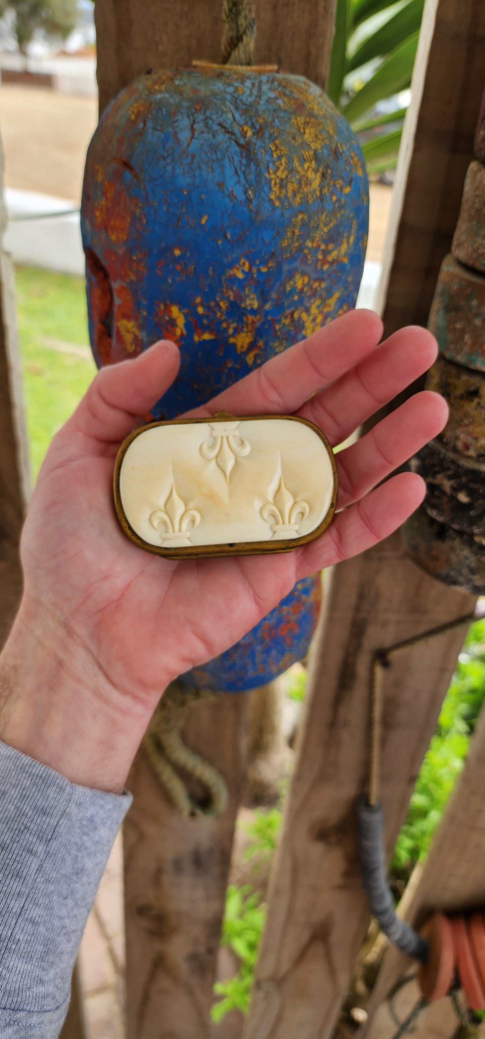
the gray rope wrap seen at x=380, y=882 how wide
0.5 inches
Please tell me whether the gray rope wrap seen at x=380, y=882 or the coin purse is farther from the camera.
the gray rope wrap
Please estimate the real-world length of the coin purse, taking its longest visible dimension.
3.2 inches
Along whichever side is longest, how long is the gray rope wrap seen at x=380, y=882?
3.6 inches
